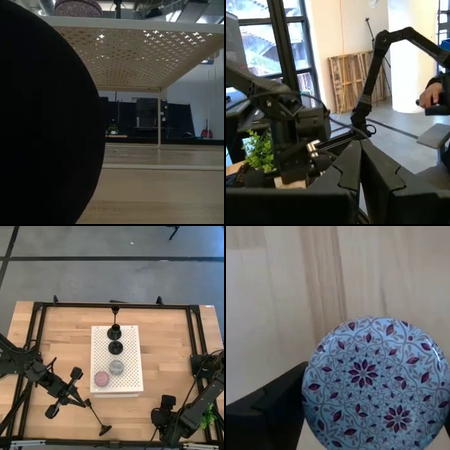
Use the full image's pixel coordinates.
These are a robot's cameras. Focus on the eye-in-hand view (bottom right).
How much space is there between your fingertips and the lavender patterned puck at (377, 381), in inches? 1.1 in.
